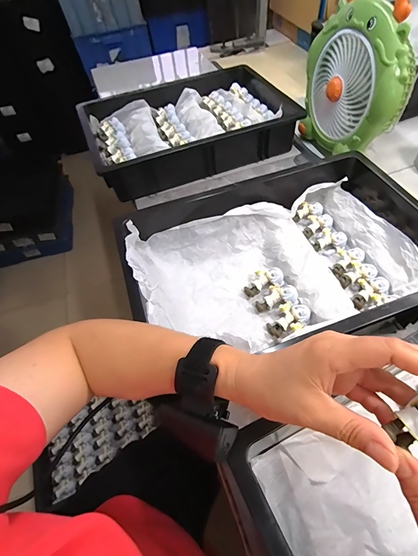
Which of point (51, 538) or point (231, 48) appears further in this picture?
point (231, 48)

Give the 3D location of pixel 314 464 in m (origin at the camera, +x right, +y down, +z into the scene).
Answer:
(0.116, 0.203, 0.323)

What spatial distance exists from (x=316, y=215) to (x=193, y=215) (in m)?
0.210

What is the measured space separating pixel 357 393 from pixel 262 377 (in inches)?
2.93

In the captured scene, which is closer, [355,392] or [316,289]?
[355,392]

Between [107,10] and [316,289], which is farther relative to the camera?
[107,10]

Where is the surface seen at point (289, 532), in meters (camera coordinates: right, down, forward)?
(0.080, 0.253, 0.294)

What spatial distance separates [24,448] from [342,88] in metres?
0.677

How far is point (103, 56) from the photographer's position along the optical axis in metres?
2.019

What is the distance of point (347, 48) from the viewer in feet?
1.733

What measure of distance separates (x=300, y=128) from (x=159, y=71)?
1798 mm

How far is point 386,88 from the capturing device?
0.485 metres

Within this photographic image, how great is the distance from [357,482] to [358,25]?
0.648 m

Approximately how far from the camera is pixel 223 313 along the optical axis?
44.2cm

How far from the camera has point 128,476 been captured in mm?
529

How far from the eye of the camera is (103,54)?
2007 millimetres

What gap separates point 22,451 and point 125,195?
49.3cm

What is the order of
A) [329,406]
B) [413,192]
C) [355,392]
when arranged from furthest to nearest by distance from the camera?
[413,192], [355,392], [329,406]

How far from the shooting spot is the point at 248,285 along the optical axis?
467 millimetres

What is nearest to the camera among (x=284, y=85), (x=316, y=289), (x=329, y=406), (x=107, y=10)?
(x=329, y=406)

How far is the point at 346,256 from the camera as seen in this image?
46.0 cm

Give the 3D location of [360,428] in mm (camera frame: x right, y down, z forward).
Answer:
(91, 90, 177)

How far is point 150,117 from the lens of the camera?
73.8 centimetres
